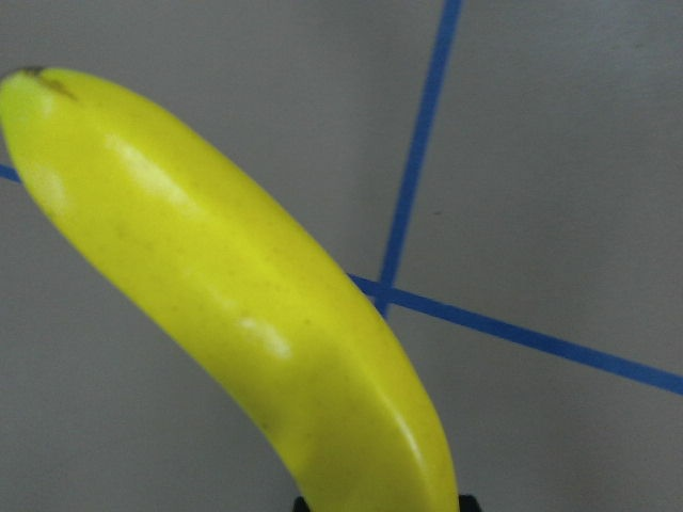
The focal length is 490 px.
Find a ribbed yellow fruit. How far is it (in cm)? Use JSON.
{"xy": [176, 226], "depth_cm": 9.6}
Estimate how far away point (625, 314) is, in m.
0.271
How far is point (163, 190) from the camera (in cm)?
9.7
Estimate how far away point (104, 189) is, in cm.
9.6
